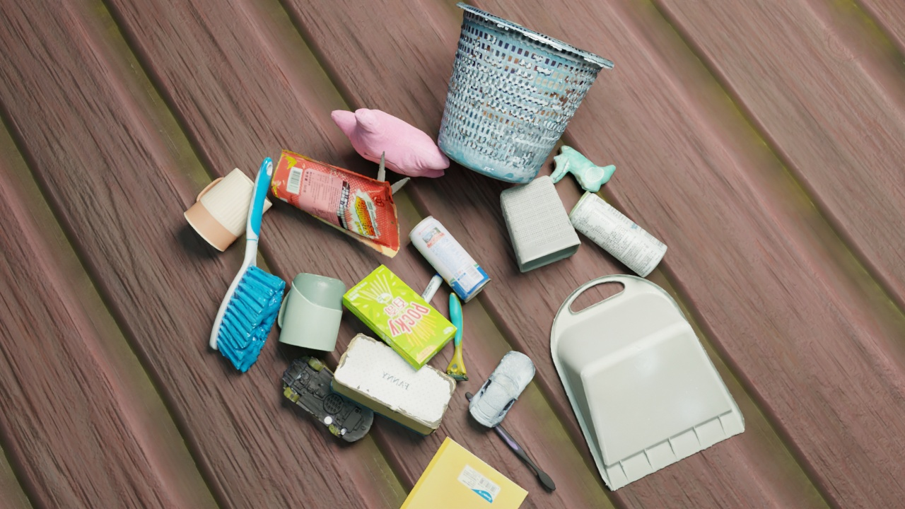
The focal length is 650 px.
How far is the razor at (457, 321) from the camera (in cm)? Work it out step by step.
Edge pixels: (450, 292), (457, 380)
Actual size across the line of sight: about 13.4 cm
Apparent size = sqrt((457 - 450)^2 + (380 - 292)^2) = 88 px
Distance = focal length * actual size / apparent size = 650 * 13.4 / 88 = 99.0 cm
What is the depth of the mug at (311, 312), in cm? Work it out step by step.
Edge pixels: (318, 275), (303, 347)
Actual size across the line of sight: about 11.2 cm
Apparent size = sqrt((318 - 303)^2 + (347 - 275)^2) = 74 px
Distance = focal length * actual size / apparent size = 650 * 11.2 / 74 = 98.4 cm
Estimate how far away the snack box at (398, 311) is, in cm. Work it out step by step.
Edge pixels: (360, 281), (440, 350)
Actual size across the line of sight: about 15.6 cm
Apparent size = sqrt((440 - 360)^2 + (350 - 281)^2) = 106 px
Distance = focal length * actual size / apparent size = 650 * 15.6 / 106 = 95.7 cm
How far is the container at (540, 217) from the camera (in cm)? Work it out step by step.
Edge pixels: (524, 184), (552, 262)
Actual size across the line of sight: about 12.4 cm
Apparent size = sqrt((552 - 524)^2 + (262 - 184)^2) = 83 px
Distance = focal length * actual size / apparent size = 650 * 12.4 / 83 = 97.1 cm
